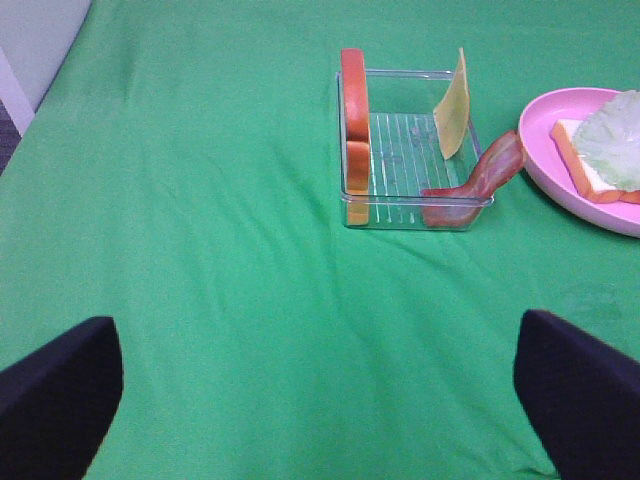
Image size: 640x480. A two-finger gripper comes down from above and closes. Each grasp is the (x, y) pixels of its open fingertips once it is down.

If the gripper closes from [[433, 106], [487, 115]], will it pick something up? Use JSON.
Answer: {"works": true}

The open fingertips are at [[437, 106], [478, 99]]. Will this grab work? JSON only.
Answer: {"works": true}

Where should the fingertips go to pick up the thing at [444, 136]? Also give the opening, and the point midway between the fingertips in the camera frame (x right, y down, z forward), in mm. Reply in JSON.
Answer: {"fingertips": [[436, 98], [478, 101]], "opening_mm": 42, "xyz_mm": [141, -119, 500]}

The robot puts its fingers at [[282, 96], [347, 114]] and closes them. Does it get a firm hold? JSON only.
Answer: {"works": false, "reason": "finger_hits_object"}

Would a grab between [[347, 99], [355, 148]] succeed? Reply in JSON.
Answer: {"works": false, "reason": "finger_hits_object"}

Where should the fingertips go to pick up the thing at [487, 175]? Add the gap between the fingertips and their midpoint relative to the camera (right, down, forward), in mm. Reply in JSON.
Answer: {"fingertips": [[317, 122], [389, 133]], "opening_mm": 60, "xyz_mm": [29, -75, 409]}

